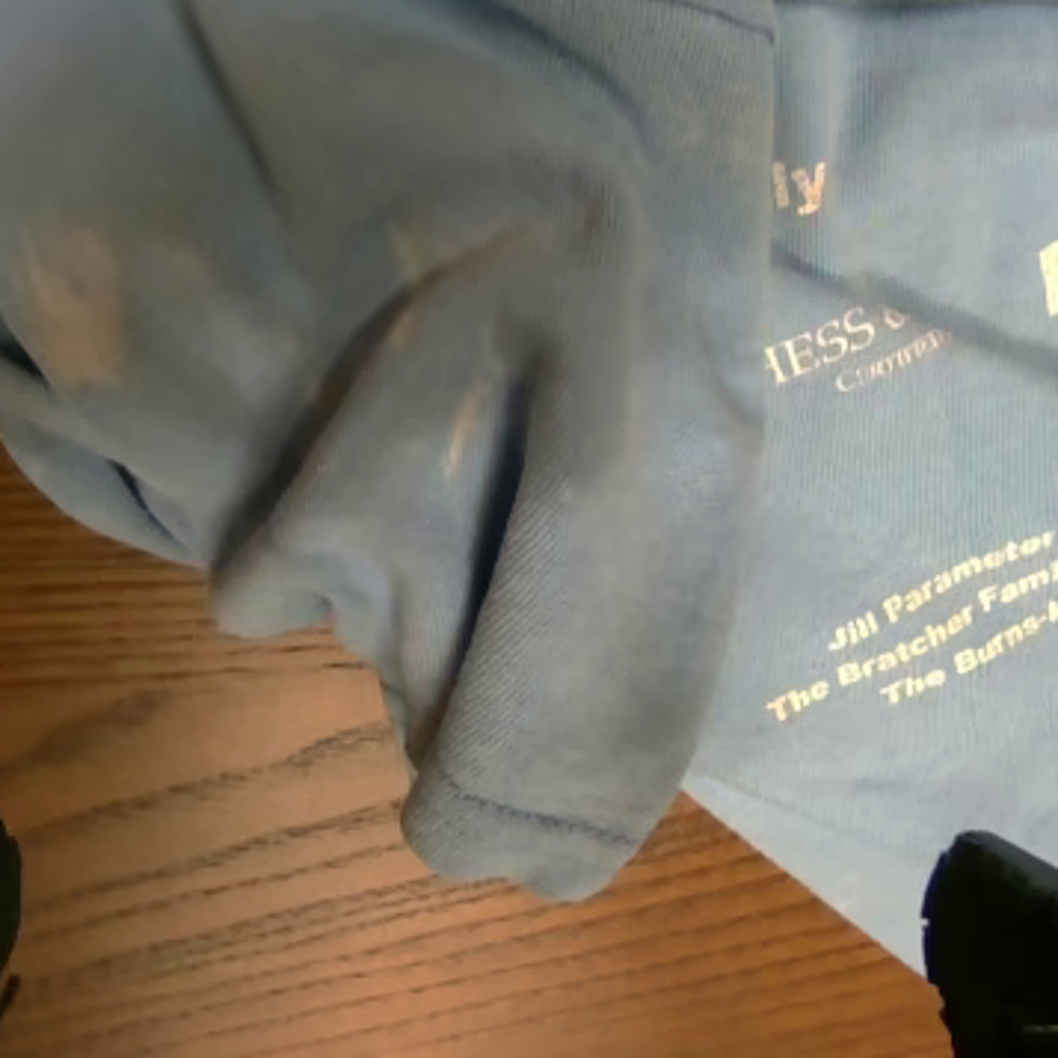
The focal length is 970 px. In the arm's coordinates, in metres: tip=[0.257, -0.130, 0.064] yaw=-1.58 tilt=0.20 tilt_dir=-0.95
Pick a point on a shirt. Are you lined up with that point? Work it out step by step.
Shirt: at (508, 585)
Spot straight below the gripper: (429, 688)
Offset right in the image ≈ 0.009 m
Offset up in the image ≈ 0.016 m
Image right, in the arm's axes = (cos(yaw), sin(yaw)) = (cos(-1.58), sin(-1.58)) = (-0.009, -1.000)
Image up, in the arm's axes = (-sin(yaw), cos(yaw)) = (1.000, -0.009)
Move = offset right · image right + offset up · image up = 0.009 · (-0.009, -1.000) + 0.016 · (1.000, -0.009) = (0.016, -0.009) m
Goal = tip + move = (0.257, -0.130) + (0.016, -0.009) = (0.273, -0.139) m
Distance to move = √(0.016² + (-0.009)²) = 0.018 m
Lined up (within 0.02 m)? 0.018 < 0.02, so yes
